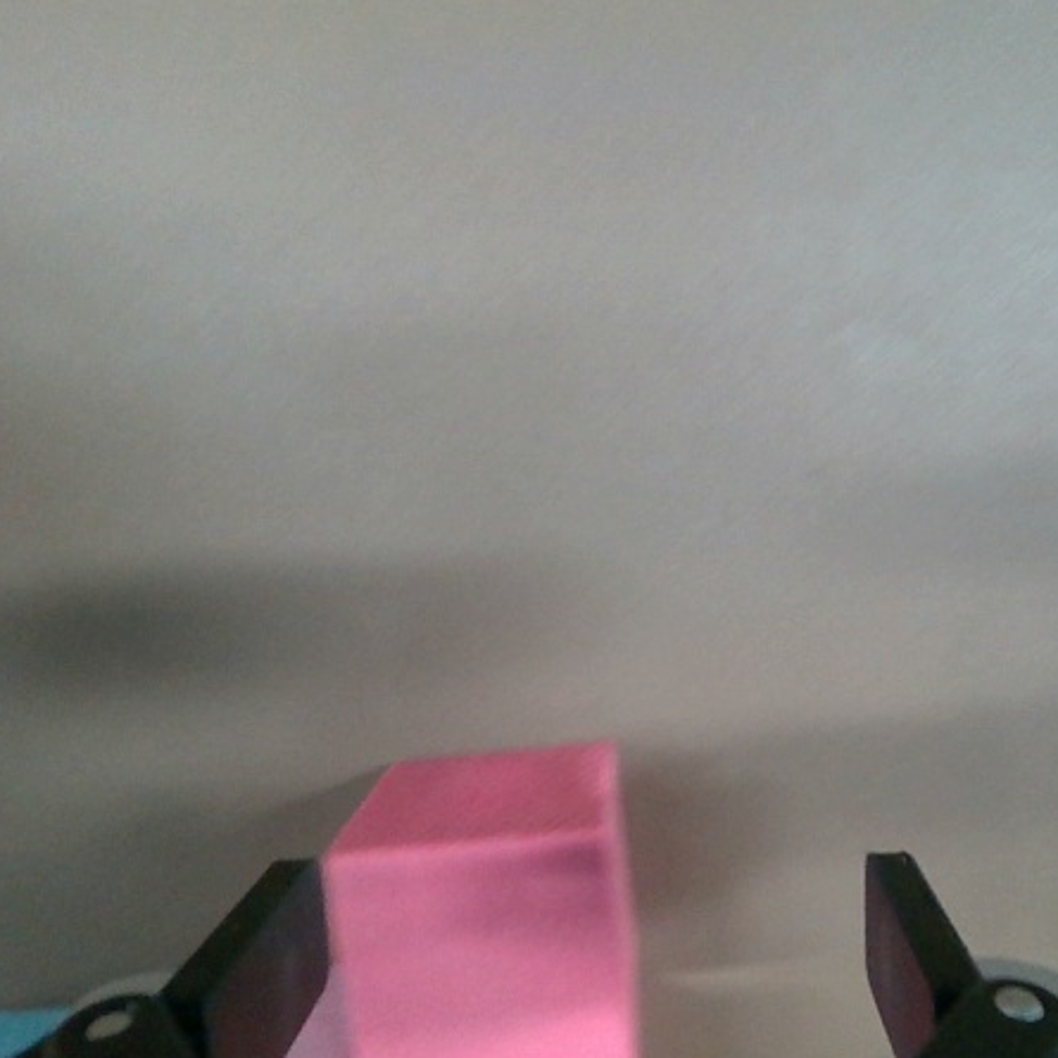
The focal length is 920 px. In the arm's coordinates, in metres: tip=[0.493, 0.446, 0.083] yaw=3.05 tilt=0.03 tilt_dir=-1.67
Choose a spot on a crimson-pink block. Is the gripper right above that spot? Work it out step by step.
Crimson-pink block: pixel (488, 907)
Going straight down, the gripper lands at: (606, 804)
Offset right in the picture ≈ -0.024 m
Offset up in the picture ≈ -0.017 m
Picture right, in the arm's axes = (cos(yaw), sin(yaw)) = (cos(3.05), sin(3.05)) = (-0.996, 0.091)
Picture up, in the arm's axes = (-sin(yaw), cos(yaw)) = (-0.091, -0.996)
Move = offset right × picture right + offset up × picture up = -0.024 × (-0.996, 0.091) + (-0.017) × (-0.091, -0.996) = (0.025, 0.015) m
New position = tip + move = (0.493, 0.446) + (0.025, 0.015) = (0.518, 0.461) m
Length of the move = √(0.025² + 0.015²) = 0.029 m
Lined up (within 0.02 m)? 0.029 ≥ 0.02, so no
